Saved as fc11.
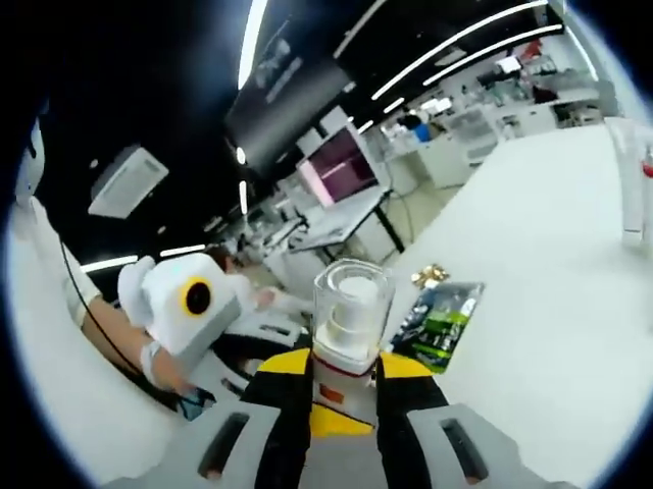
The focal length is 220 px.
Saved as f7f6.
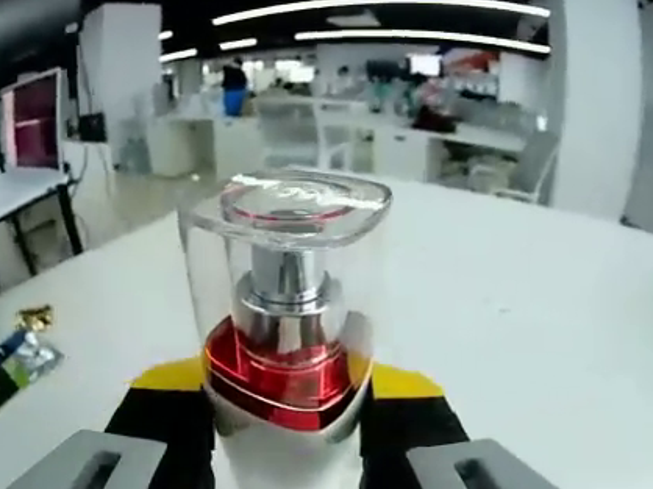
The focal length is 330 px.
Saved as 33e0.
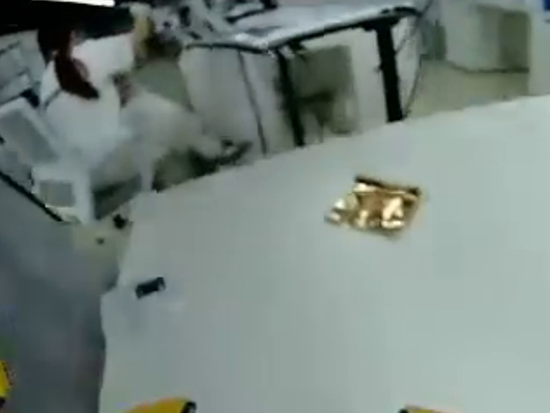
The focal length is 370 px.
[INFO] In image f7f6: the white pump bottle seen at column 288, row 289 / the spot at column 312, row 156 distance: 78 inches
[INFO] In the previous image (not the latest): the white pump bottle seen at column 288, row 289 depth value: 3 inches
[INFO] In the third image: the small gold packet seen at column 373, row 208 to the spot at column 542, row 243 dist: 5 inches
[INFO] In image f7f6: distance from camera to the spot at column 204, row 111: 116 inches
